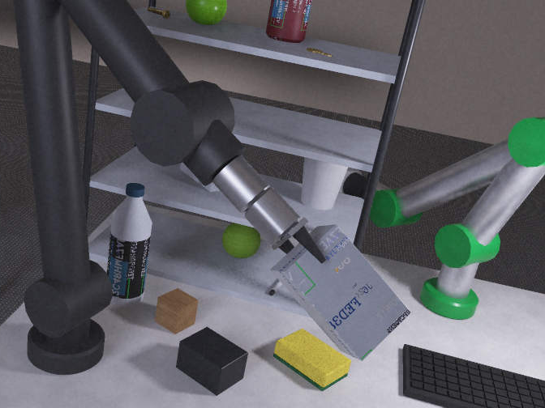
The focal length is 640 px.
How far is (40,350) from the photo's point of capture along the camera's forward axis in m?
0.878

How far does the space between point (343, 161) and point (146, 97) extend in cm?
44.2

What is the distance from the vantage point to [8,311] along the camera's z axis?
209.6 centimetres

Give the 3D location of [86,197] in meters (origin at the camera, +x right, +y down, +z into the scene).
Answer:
(-0.339, -0.013, 1.152)

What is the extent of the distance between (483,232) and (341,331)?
601 millimetres

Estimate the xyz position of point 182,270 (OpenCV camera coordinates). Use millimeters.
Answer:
(-169, 126, 1201)

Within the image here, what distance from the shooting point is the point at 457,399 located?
38.98 inches

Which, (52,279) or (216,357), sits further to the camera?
(216,357)

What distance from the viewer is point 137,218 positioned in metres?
1.026

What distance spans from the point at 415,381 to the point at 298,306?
250 millimetres

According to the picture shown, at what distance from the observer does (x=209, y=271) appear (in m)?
1.217

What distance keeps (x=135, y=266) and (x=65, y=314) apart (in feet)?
0.713

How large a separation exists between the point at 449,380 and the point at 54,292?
62.2cm

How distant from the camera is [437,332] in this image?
1190 mm

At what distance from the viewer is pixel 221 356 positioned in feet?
3.016

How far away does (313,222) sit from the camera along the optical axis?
1154mm

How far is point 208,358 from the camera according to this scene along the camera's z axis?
2.985 feet

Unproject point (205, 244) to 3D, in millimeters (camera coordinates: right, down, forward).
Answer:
(-139, 83, 1320)

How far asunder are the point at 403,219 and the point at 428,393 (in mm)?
477
